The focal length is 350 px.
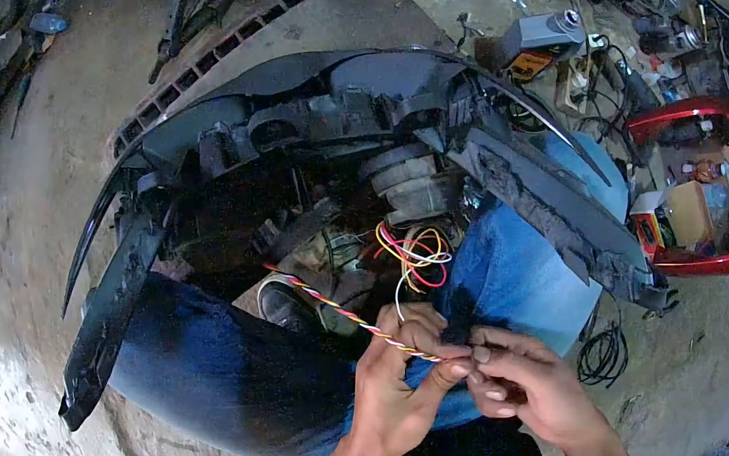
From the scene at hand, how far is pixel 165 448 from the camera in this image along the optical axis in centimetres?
69.2

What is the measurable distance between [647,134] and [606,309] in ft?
1.485

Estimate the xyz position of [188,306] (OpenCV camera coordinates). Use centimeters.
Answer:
(-16.2, 7.0, 28.7)

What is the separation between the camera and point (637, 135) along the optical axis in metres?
0.629

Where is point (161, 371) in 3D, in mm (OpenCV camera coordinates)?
(-182, 124, 256)

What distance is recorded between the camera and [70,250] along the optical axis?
634mm

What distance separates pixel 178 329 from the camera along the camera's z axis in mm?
274

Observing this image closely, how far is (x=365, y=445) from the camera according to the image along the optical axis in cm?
24.9

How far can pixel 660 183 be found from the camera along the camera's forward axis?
66.1cm

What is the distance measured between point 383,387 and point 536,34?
56.6 cm

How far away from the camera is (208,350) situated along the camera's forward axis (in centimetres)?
28.3

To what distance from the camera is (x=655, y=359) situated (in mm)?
704

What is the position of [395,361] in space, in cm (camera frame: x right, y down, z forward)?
(2.4, 9.8, 24.7)

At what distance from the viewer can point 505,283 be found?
0.283 m
